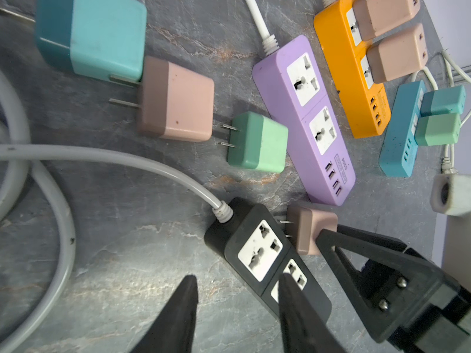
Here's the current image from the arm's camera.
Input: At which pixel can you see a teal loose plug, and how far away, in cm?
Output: (92, 33), 9.7cm
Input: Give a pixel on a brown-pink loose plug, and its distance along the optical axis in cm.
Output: (176, 100), 12.1cm
